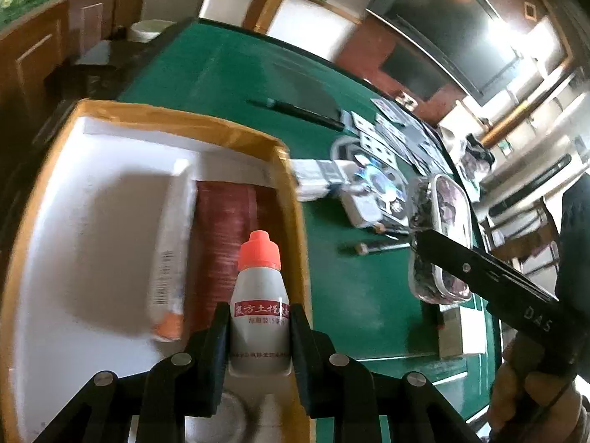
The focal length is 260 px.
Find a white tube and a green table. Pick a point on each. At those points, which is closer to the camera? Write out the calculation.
White tube: pixel (172, 248), depth: about 17.8 cm
Green table: pixel (366, 295), depth: about 27.7 cm
Comparison: 17.8 < 27.7
Closer to the camera: white tube
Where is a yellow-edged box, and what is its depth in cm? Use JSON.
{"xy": [286, 173], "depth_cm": 24.3}
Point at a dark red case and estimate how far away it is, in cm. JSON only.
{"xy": [219, 244], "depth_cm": 20.2}
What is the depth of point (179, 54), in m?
0.343
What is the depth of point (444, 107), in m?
1.463
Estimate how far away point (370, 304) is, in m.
0.275
